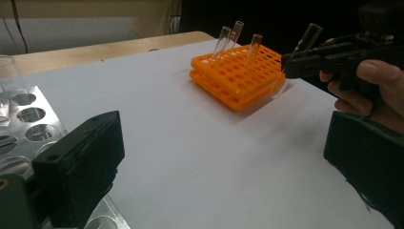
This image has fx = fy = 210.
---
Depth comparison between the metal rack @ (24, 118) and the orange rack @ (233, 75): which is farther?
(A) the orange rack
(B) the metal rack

(A) the orange rack

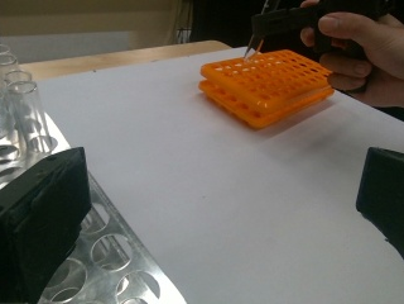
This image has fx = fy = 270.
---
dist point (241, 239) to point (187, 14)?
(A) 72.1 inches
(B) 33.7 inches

(A) 72.1 inches

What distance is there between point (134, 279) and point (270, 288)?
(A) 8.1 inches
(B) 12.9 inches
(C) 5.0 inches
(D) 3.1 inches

(C) 5.0 inches

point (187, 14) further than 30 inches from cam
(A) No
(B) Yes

(B) Yes

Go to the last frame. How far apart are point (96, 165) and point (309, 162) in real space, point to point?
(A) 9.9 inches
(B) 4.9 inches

(A) 9.9 inches

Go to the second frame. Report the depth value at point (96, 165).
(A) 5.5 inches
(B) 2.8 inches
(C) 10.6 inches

(C) 10.6 inches

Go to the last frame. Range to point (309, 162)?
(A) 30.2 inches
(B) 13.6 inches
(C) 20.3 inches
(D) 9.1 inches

(B) 13.6 inches

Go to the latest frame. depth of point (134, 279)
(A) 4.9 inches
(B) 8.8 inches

(A) 4.9 inches

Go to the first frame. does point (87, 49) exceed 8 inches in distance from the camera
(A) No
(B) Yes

(B) Yes

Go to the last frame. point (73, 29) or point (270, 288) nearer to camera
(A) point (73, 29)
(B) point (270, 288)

(B) point (270, 288)

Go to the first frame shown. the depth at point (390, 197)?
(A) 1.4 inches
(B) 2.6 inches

(B) 2.6 inches

